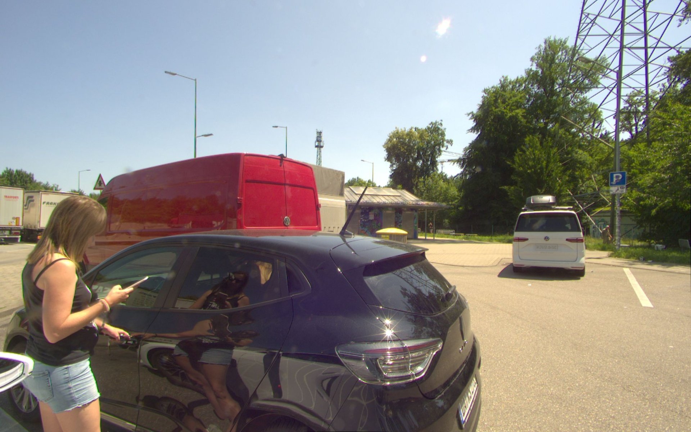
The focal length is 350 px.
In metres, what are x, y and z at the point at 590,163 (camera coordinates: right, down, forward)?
(37.43, -8.65, 53.99)

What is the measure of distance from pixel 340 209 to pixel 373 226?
801 inches

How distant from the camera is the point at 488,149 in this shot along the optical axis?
50.1 metres

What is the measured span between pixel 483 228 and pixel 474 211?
115 inches

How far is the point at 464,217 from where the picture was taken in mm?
57084

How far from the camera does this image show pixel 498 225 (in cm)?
5037

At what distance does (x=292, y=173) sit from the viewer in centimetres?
569

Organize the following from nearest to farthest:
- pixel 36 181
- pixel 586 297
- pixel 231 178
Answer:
pixel 231 178
pixel 586 297
pixel 36 181

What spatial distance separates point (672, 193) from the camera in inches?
555

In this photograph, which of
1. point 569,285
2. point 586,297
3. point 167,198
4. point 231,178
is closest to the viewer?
point 231,178

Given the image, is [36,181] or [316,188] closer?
[316,188]

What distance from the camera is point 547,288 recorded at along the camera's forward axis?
8405 millimetres

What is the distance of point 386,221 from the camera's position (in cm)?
2998

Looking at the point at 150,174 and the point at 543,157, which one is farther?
the point at 543,157

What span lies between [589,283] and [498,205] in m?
43.3

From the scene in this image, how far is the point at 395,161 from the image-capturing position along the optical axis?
62.8 meters

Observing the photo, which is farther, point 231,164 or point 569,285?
point 569,285

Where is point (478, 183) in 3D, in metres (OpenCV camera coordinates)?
(18.80, -5.28, 49.95)

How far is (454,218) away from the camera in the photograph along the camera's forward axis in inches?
2170

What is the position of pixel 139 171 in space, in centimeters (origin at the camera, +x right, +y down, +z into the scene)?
(-394, -94, 675)

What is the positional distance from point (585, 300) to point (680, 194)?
12.4 metres

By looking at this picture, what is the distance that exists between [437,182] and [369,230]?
22.5 metres

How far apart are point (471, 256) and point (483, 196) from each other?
1499 inches
